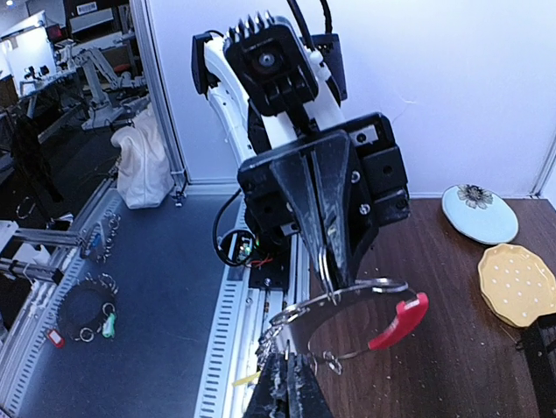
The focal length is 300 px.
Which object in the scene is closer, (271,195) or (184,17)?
(271,195)

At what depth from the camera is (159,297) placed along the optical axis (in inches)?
19.19

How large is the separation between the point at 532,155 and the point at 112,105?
1.502m

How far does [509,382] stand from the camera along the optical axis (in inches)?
12.11

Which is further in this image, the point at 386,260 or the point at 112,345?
the point at 386,260

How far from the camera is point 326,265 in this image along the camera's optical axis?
4.45 inches

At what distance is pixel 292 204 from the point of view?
13.8 centimetres

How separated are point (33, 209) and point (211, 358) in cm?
227.5

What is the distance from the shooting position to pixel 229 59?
0.417 feet

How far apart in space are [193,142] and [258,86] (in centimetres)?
56.4

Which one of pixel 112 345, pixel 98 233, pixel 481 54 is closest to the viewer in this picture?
pixel 112 345

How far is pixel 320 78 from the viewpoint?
161 mm

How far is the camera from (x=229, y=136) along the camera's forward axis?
1.553ft

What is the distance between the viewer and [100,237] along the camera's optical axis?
0.608 metres

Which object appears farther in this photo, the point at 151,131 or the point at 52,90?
the point at 52,90

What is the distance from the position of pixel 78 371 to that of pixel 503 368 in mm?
692

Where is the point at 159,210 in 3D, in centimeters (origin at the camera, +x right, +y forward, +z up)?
(-28.0, 66.8, -0.5)

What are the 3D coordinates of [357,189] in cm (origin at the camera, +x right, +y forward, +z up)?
(4.4, 16.0, 1.1)

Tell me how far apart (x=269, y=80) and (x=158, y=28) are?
52.0 cm

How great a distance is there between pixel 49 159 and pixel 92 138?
548 millimetres

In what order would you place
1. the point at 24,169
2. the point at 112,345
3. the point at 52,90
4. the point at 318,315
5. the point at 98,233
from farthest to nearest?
1. the point at 52,90
2. the point at 24,169
3. the point at 98,233
4. the point at 112,345
5. the point at 318,315

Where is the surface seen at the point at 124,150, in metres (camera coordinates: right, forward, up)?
(-0.349, 0.607, 0.132)

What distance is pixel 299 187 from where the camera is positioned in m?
0.143
